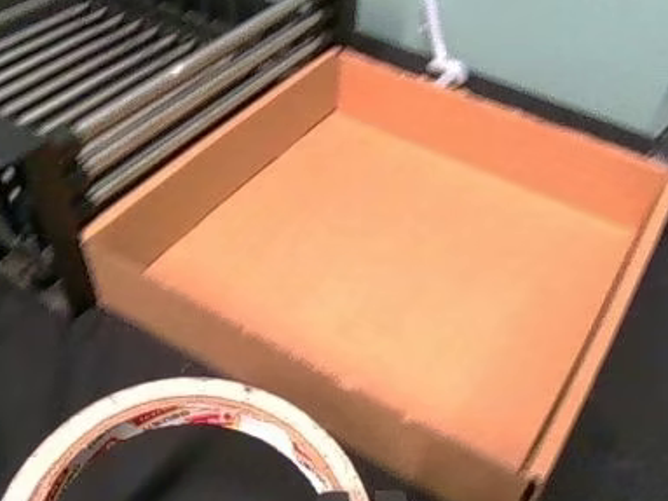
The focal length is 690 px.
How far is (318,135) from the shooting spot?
0.41m

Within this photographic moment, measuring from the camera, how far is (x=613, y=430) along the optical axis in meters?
0.27

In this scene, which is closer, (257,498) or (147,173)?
(257,498)

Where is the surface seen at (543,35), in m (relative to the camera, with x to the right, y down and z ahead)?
(0.133, -0.136, 0.445)

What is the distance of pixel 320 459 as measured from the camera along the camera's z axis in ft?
0.60

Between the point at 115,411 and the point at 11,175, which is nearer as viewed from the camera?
the point at 115,411

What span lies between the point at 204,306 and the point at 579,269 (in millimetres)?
185

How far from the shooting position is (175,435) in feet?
0.84

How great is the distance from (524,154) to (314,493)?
8.60 inches

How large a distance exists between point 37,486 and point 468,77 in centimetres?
38.5

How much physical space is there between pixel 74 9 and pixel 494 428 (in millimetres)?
407

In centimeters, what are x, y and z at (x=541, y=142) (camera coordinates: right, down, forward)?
(10.8, -5.6, 36.2)

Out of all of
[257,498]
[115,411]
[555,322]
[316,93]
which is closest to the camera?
[115,411]

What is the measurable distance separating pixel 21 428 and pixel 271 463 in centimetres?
9.6

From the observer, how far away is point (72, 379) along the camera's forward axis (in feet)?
0.90

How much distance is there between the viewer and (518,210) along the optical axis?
1.198ft

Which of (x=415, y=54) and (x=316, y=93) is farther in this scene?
(x=415, y=54)

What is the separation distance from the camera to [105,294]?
0.975 ft

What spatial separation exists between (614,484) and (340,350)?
0.12 meters

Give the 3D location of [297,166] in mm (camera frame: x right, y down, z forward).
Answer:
(-20, -46, 384)

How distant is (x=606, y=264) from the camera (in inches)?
13.24

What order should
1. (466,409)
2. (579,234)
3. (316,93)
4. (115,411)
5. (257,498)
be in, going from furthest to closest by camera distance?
(316,93) → (579,234) → (466,409) → (257,498) → (115,411)

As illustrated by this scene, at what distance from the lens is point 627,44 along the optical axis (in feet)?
1.37
